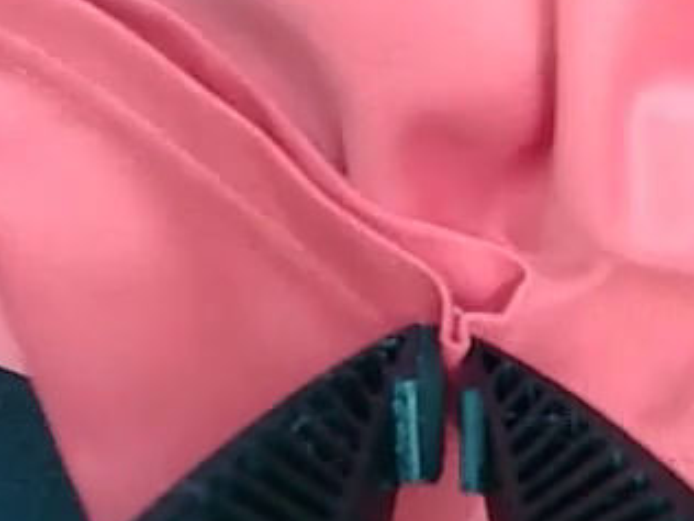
* **the point at [435, 119] depth (from camera):** 0.141 m
* **the point at [271, 3] depth:** 0.142 m
* **the point at [183, 36] depth:** 0.149 m
* **direct distance the point at [587, 412]–the point at [435, 119]:** 0.050 m
* **greater camera distance (the point at [5, 214], the point at [587, 412]):** the point at [5, 214]
* **depth at the point at [405, 471]:** 0.124 m
* **range to the point at [688, 159]:** 0.135 m
